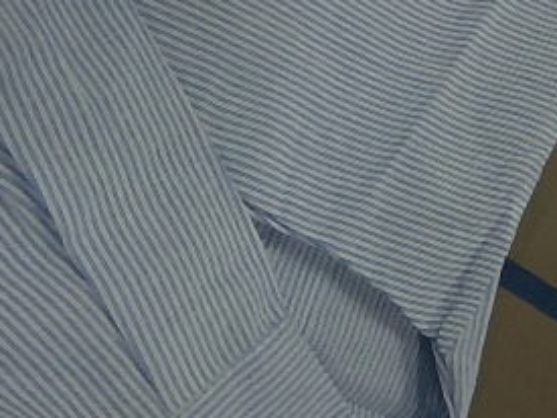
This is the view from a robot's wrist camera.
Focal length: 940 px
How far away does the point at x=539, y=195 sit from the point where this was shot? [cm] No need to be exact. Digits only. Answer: 33
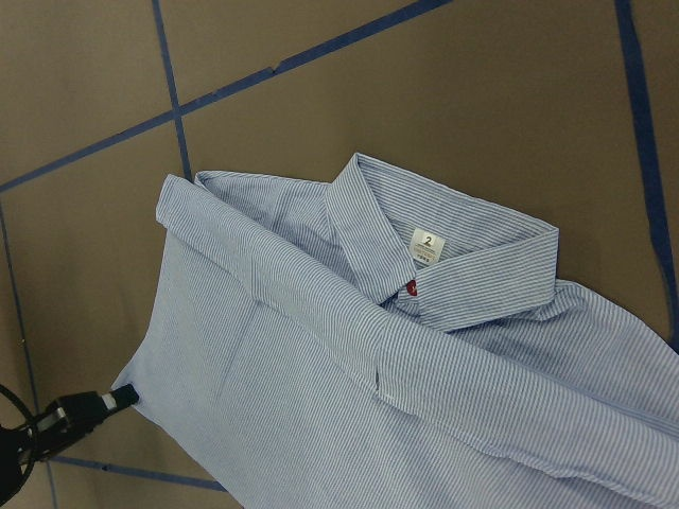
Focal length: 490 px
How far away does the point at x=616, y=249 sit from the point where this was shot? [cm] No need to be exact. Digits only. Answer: 31
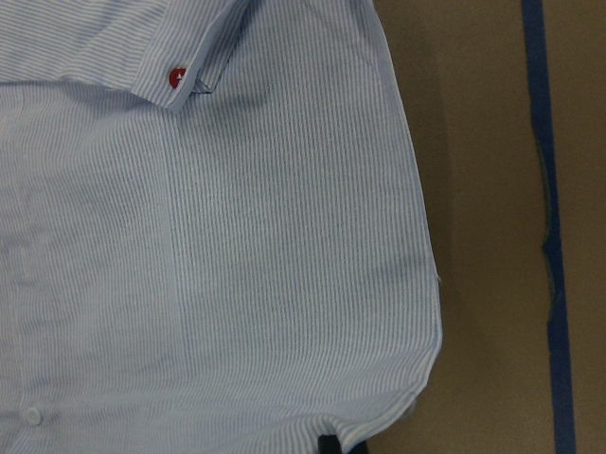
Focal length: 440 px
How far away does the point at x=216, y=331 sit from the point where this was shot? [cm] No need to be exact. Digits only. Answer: 26
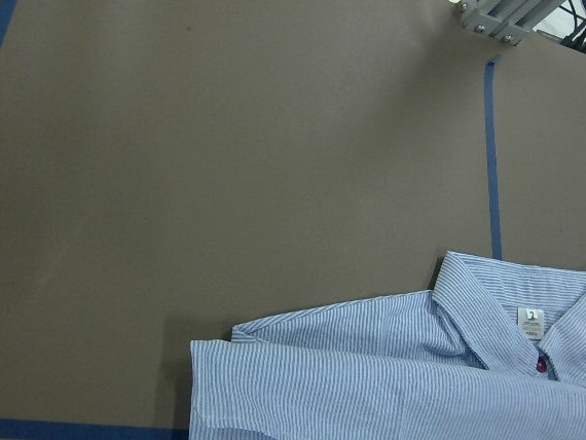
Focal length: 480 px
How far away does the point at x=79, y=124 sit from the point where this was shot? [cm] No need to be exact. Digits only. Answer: 31
